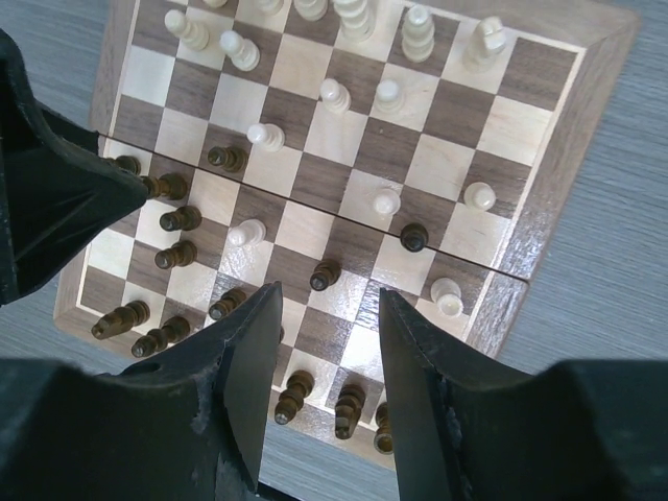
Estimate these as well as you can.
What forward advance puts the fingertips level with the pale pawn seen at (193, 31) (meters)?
0.154
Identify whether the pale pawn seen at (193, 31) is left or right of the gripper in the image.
left
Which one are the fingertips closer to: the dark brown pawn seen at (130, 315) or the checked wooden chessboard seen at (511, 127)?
checked wooden chessboard
